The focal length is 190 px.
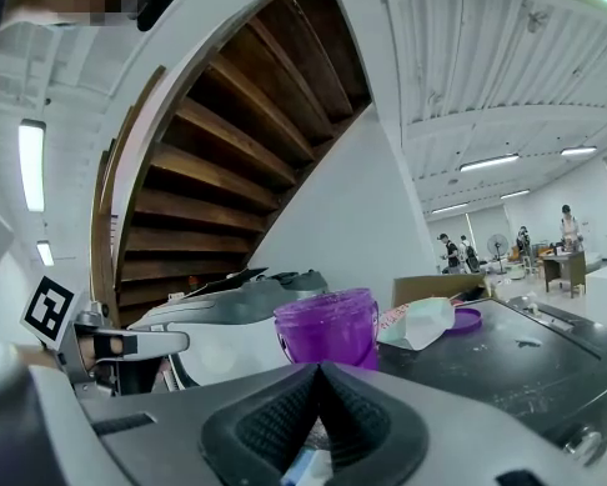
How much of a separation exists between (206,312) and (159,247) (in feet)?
3.361

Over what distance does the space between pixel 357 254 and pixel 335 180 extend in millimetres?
696

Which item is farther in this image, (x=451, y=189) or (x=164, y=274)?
(x=451, y=189)

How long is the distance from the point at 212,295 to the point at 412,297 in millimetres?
995

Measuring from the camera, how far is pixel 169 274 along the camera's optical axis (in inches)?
54.80

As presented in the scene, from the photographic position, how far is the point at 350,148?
1.639 meters

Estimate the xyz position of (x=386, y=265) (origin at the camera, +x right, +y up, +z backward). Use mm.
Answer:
(697, -179, -1476)

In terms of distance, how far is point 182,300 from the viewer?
0.585 m

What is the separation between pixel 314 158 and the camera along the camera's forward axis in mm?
1709

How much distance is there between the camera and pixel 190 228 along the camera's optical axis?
1439mm

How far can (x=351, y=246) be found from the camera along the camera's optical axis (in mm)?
1595

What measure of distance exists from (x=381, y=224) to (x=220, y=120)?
138.0 centimetres

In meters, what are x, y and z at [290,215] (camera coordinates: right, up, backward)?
(-0.128, 0.267, -1.840)

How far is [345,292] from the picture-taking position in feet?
1.186

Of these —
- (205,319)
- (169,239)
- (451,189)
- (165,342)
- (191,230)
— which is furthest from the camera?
(451,189)

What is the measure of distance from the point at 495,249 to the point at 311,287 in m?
5.159

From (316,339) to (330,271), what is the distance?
1460 mm

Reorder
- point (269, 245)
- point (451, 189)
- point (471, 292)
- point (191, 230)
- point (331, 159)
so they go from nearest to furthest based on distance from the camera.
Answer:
point (471, 292)
point (191, 230)
point (331, 159)
point (269, 245)
point (451, 189)

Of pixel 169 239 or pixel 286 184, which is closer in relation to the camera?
pixel 169 239

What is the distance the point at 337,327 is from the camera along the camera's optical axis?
8.67 inches

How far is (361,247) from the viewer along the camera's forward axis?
5.130 feet

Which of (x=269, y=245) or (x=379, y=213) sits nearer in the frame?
(x=379, y=213)

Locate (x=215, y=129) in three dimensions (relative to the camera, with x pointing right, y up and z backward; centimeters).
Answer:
(-50.7, 65.6, -98.7)
